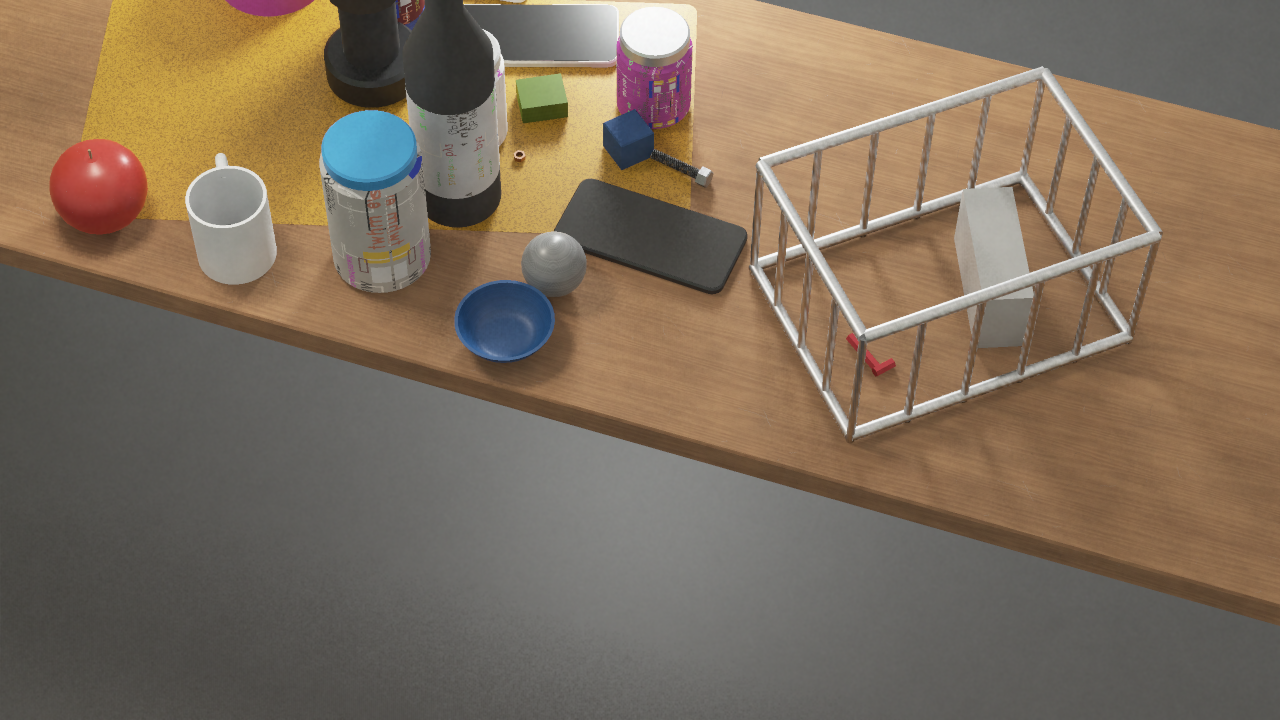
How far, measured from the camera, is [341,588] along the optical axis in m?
2.714

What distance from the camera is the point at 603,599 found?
2.708 meters

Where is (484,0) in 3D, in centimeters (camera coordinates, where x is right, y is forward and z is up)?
(-14.8, 238.5, 34.3)

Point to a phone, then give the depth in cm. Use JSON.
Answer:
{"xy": [653, 235], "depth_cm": 220.8}

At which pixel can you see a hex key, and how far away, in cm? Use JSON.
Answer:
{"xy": [871, 359], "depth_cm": 213.1}

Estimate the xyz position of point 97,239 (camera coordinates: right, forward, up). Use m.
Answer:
(-0.480, 2.211, 0.107)

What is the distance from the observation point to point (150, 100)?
2.307 meters

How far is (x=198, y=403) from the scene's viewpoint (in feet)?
9.368

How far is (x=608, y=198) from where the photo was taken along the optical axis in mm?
2232

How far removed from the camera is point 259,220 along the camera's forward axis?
2.136 meters

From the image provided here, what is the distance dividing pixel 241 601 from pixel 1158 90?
131.6 centimetres

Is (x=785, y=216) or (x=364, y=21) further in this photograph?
(x=364, y=21)

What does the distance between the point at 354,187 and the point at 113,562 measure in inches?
32.77

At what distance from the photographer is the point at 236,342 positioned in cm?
290.6

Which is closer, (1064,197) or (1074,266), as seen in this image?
(1074,266)

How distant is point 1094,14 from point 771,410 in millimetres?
1306

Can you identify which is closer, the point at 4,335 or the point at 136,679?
the point at 136,679

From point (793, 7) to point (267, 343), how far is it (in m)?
0.831

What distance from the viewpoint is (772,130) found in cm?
229.2
